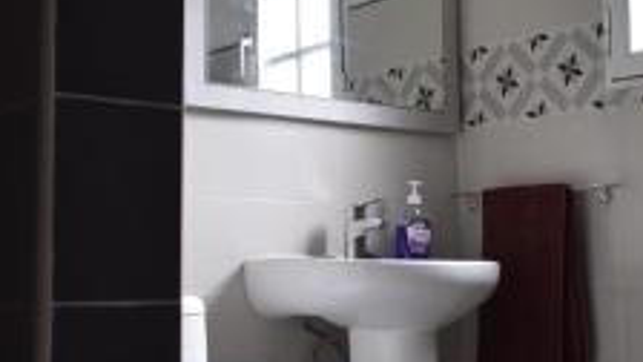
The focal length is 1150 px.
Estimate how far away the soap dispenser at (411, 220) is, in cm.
284.2
